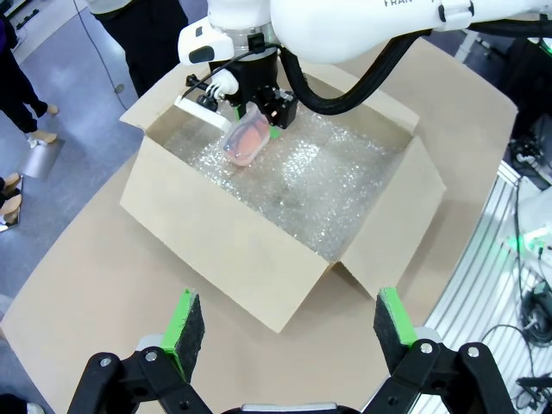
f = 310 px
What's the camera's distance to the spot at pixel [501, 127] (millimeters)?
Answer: That's 600 millimeters.
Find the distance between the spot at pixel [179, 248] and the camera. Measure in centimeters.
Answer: It's roughly 46.1 centimeters from the lens.
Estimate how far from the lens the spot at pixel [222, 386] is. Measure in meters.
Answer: I'd estimate 0.422 meters.
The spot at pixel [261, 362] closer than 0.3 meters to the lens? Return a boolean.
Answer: false
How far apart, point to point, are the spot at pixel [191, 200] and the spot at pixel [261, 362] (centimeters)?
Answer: About 26.5 centimeters apart.
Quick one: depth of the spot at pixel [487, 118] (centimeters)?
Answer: The spot at pixel [487, 118] sits about 60.6 centimeters away.
